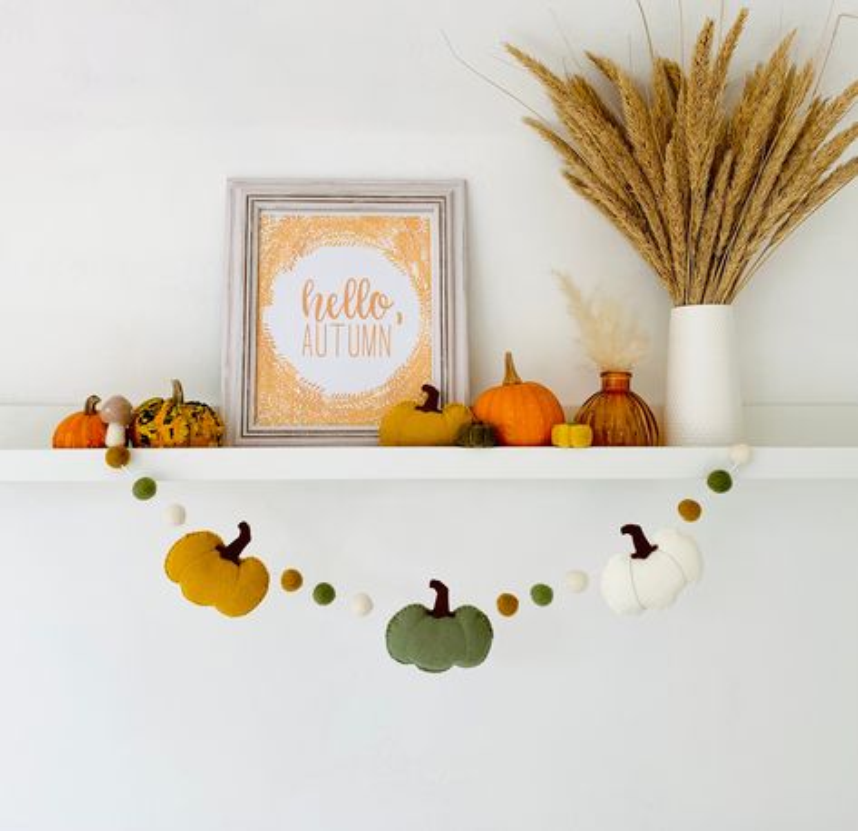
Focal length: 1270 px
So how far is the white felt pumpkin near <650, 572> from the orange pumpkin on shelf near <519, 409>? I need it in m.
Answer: 0.23 m
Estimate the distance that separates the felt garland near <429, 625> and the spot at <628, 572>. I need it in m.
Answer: 0.22 m
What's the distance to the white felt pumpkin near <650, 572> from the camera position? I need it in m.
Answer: 1.38 m
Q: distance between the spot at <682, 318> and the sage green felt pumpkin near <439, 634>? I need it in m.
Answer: 0.47 m
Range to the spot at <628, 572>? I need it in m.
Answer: 1.38 m
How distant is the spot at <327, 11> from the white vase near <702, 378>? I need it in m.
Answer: 0.61 m
